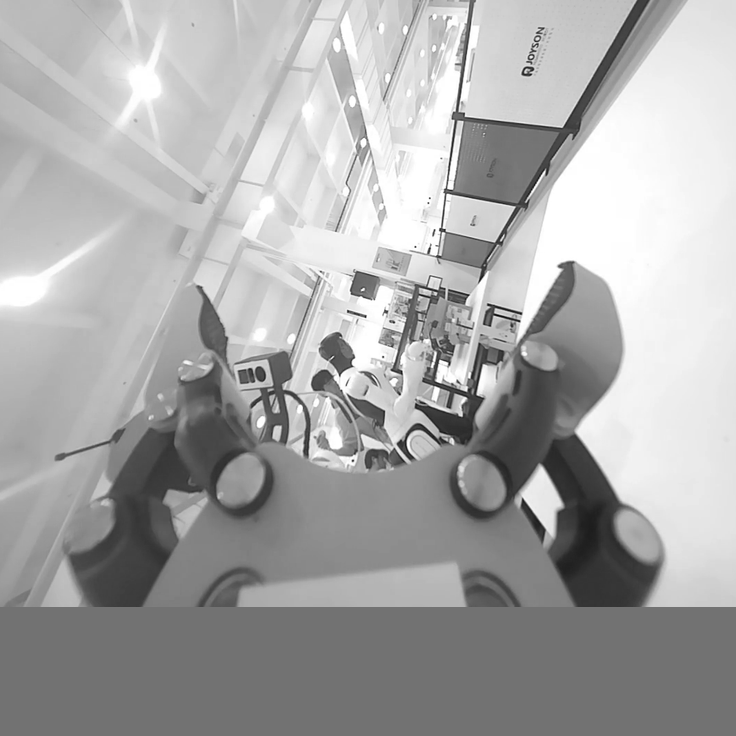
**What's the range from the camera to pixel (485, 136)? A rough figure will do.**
about 2.9 m

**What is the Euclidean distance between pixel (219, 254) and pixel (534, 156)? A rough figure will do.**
about 6.0 m

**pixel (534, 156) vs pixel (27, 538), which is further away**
pixel (27, 538)

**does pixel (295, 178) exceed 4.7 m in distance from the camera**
yes

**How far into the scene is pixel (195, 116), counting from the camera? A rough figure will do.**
about 5.9 m

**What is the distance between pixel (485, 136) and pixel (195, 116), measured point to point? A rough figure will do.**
about 5.9 m

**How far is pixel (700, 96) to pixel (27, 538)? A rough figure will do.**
about 9.0 m

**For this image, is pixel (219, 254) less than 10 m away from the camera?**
yes

